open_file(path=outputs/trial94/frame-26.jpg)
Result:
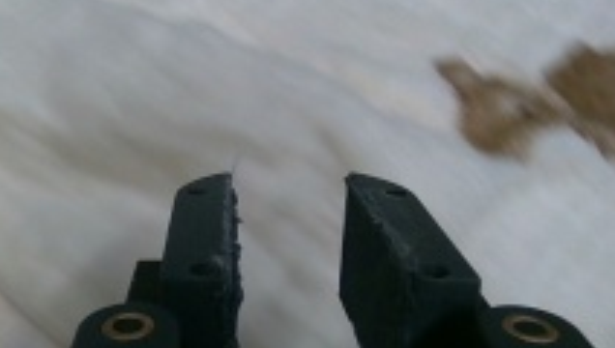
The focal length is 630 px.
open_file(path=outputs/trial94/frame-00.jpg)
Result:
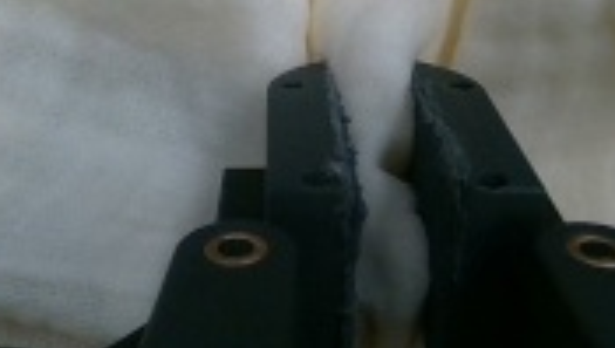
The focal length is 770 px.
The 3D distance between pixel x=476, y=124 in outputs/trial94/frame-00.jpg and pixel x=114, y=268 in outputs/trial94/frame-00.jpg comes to 45 millimeters.
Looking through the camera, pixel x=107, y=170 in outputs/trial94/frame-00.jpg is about 95 millimeters away.
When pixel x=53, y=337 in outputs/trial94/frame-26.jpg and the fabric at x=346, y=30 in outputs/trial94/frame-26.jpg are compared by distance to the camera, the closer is pixel x=53, y=337 in outputs/trial94/frame-26.jpg.
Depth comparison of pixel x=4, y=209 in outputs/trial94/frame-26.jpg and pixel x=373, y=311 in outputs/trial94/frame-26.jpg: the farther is pixel x=4, y=209 in outputs/trial94/frame-26.jpg.
